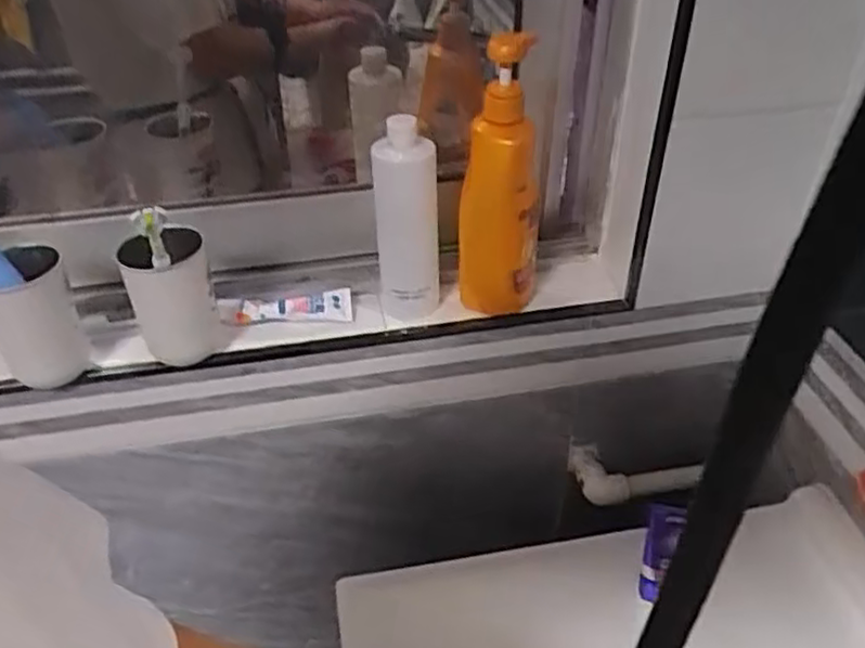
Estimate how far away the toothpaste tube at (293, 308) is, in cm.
82.0
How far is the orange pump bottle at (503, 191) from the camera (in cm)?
79.2
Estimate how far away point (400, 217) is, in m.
0.748
